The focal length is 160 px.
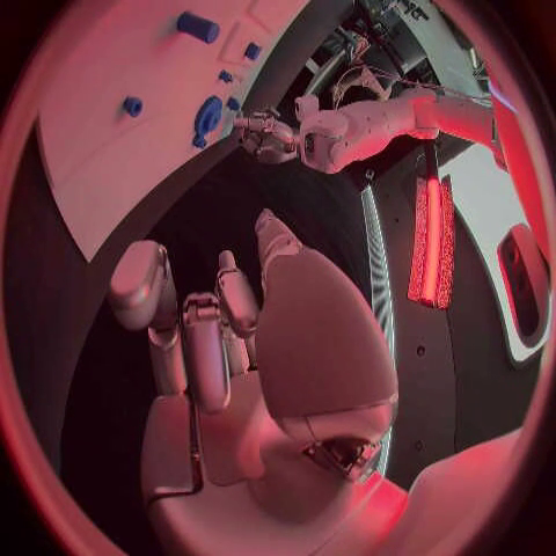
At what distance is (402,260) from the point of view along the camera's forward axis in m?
1.348

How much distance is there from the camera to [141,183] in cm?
16.4

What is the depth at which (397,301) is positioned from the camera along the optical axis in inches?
48.77

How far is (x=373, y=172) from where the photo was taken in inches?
85.84

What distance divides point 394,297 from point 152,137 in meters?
1.817

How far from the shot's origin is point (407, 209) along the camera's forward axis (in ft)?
4.852

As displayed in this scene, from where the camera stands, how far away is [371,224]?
6.432 ft

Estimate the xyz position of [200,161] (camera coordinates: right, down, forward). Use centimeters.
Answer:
(-17.7, -22.9, 32.2)

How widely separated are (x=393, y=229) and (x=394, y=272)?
0.524 m

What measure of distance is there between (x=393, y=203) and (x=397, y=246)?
2.126 ft

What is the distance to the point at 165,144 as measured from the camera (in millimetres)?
162

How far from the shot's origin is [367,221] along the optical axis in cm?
204.1

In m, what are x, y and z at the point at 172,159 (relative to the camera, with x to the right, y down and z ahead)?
(-0.169, -0.158, 0.201)

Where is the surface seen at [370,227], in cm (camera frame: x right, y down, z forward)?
(139.4, -57.7, 195.5)

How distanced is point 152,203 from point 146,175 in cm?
7.8

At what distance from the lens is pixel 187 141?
0.681 feet

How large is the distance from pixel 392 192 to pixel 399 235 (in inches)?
28.45
